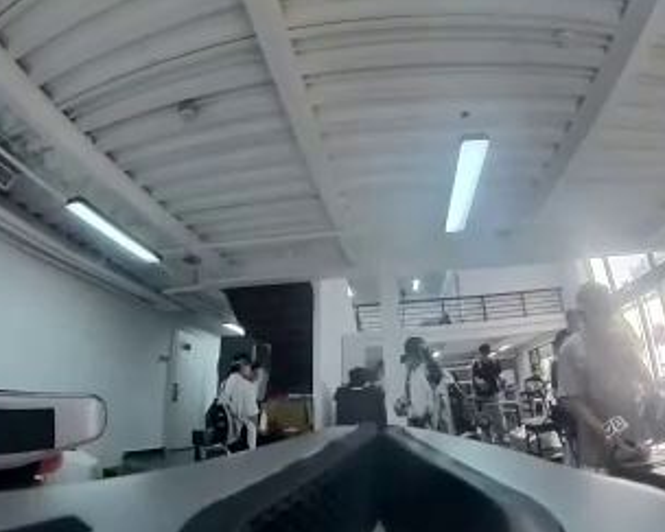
What's the camera's distance to the surface at (628,202), in feet? Just the number. 9
What's the camera's distance to the surface at (138,458), in feet? Just the number. 13
What's the camera's distance to the surface at (217,294), in feet? Just the number. 16
What's the camera's distance to the surface at (591,248), in feet? Just the number. 11
What's the camera's distance to the surface at (156,143), in feet? Just the number. 7
What's the camera's distance to the surface at (545,53), in feet? Just the number. 5
